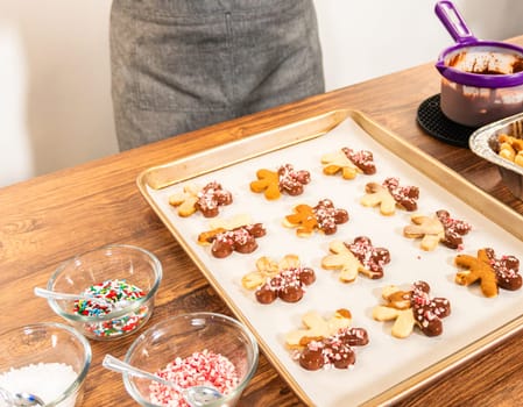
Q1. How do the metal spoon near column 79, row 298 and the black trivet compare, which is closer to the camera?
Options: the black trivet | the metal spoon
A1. the metal spoon

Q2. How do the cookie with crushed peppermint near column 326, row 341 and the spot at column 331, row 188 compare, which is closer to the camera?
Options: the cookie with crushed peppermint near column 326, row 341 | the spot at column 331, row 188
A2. the cookie with crushed peppermint near column 326, row 341

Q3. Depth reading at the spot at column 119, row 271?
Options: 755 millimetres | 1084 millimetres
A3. 1084 millimetres

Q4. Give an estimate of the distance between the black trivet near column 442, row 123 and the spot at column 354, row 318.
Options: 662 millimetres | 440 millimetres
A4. 440 millimetres

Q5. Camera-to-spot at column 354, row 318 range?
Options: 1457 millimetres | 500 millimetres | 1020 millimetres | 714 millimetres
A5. 1020 millimetres

